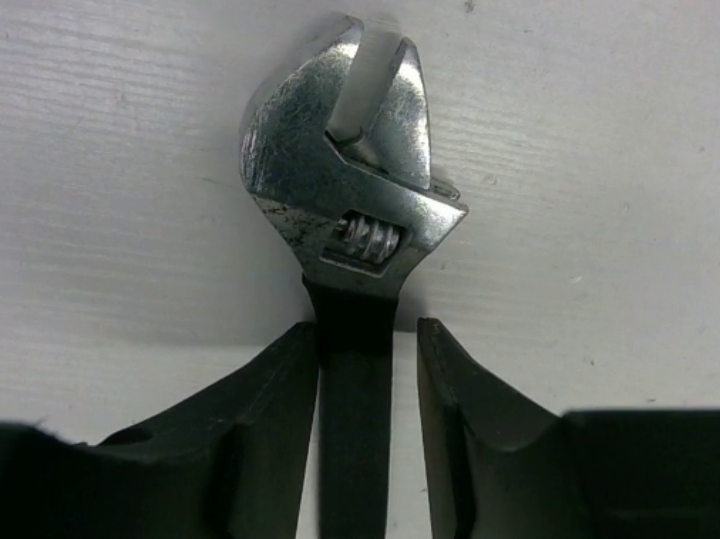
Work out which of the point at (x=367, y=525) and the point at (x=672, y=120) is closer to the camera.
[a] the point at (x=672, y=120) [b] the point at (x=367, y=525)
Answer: [a] the point at (x=672, y=120)
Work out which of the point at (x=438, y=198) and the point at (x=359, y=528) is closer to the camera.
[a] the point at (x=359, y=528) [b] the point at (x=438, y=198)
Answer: [b] the point at (x=438, y=198)
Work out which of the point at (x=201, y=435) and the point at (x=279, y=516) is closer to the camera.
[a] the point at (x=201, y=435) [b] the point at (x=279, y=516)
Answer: [a] the point at (x=201, y=435)
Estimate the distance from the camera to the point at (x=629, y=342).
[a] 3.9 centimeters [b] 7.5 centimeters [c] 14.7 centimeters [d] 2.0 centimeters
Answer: [c] 14.7 centimeters
